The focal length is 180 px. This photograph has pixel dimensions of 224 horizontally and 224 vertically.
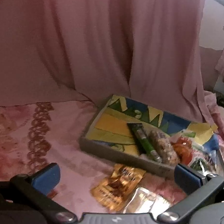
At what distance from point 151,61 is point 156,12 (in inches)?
7.26

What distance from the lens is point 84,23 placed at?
47.0 cm

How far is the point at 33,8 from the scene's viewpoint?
1.367 feet

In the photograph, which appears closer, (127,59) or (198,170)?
(198,170)

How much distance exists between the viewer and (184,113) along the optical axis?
2.088ft

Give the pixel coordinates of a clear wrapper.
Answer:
(146,200)

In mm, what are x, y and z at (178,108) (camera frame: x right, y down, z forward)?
(255, -17, 653)

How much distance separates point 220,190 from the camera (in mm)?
76

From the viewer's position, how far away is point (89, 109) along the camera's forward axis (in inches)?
19.88

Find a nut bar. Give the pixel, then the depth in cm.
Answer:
[162,147], 38.9 cm

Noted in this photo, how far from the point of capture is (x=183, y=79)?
63.8 cm

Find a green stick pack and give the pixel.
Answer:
[144,141]

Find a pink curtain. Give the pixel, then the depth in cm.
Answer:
(68, 38), 46.8 cm

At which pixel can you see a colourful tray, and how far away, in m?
(106, 123), 0.476 m

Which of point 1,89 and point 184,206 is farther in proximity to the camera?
point 1,89

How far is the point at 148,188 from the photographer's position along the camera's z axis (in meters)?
0.32

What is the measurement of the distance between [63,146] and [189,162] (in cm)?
28.1

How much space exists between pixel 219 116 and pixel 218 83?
369 millimetres

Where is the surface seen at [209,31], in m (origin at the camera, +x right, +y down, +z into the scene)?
(0.448, -0.383, 0.681)

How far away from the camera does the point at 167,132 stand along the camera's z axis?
0.50 m

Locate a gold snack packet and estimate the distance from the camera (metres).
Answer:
(118, 185), 0.302 metres

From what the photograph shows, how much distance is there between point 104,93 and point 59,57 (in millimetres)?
193

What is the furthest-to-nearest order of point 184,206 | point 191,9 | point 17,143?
point 191,9 > point 17,143 > point 184,206
